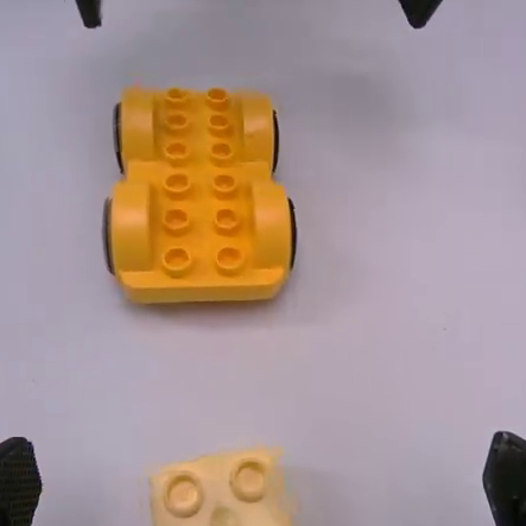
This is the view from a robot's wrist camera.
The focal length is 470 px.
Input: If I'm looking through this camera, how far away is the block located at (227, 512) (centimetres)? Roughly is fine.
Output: 11
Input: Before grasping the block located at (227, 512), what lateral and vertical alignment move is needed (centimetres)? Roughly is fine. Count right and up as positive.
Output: [-1, -2]
